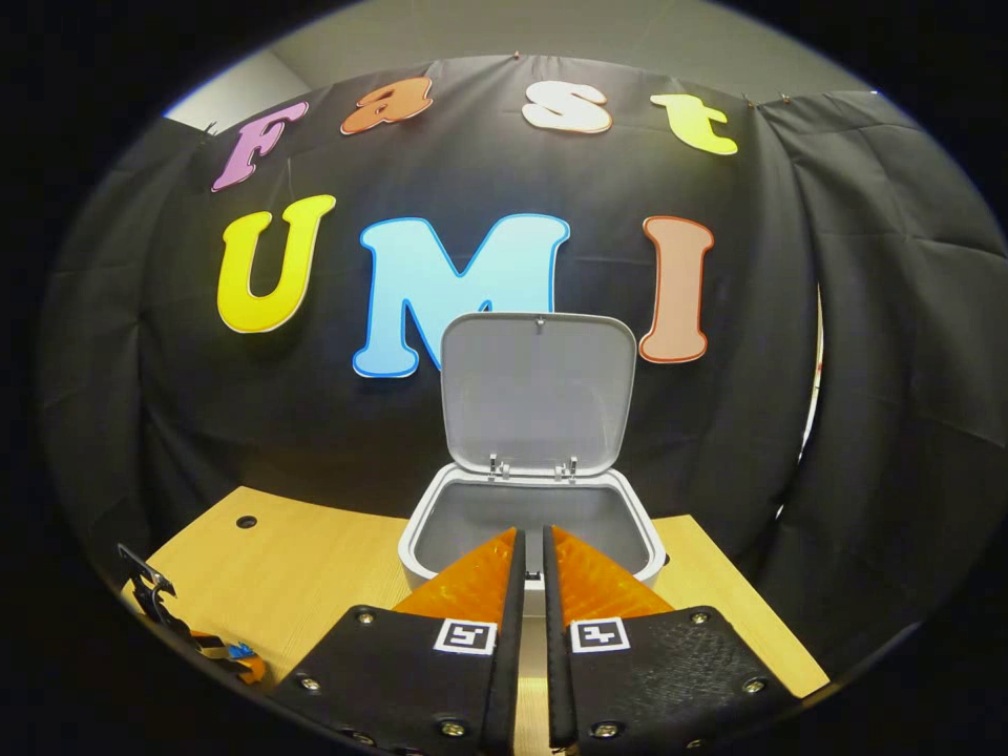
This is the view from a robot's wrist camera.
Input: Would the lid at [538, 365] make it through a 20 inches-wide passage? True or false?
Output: true
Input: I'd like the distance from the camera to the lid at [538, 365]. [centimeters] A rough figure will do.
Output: 33
